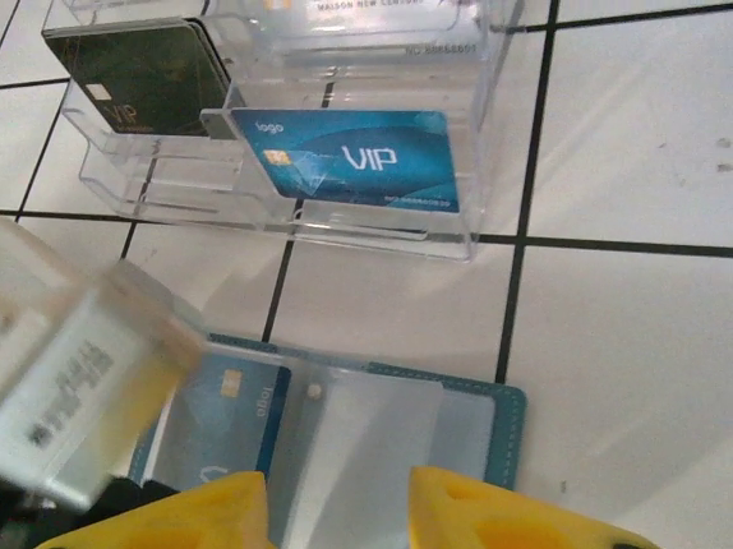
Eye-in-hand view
<question>Would the dark card at 147,75 be cut away before the middle if you cropped the photo bit by bit from its right side?</question>
<answer>No</answer>
<question>If the image were flipped only top to bottom, which side of the dark card at 147,75 would the bright blue card at 356,158 be on, right or left?</question>
<answer>Right</answer>
<question>If a printer prints this photo starting from its top edge, which of the bright blue card at 356,158 or the dark card at 147,75 gets printed first?</question>
<answer>The dark card</answer>
